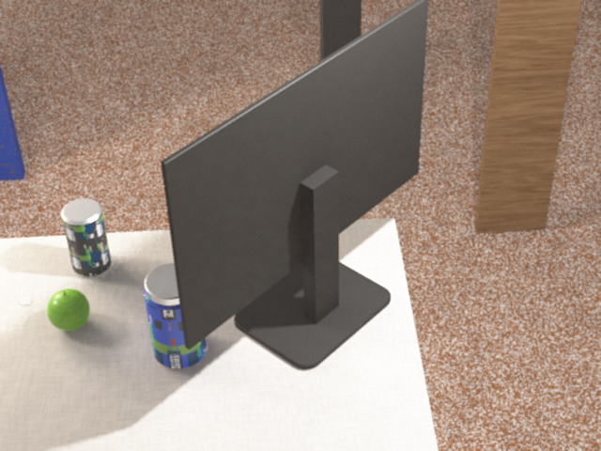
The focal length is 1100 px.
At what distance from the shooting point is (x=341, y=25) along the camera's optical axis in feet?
10.90

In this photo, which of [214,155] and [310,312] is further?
[310,312]

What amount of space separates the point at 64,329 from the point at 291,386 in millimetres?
372

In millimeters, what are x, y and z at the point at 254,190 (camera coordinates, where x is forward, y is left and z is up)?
(1487, 63, 48)

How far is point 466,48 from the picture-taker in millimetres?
3801

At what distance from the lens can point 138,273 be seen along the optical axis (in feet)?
6.03

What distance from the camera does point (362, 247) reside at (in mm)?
1876

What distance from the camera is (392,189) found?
5.851 ft

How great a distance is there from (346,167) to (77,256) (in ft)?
1.59

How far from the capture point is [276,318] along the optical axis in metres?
1.74

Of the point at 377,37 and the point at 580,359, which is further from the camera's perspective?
the point at 580,359

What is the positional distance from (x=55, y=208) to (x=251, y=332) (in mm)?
1617

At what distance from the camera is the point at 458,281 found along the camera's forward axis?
9.553ft

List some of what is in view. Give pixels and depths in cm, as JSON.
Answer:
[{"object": "monitor", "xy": [298, 195], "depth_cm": 157.6}]

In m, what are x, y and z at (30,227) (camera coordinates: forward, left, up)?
(3.122, 0.767, -0.007)

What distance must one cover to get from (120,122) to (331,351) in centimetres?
199.9

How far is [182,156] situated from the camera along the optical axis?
134.1 centimetres

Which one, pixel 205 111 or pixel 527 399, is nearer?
pixel 527 399
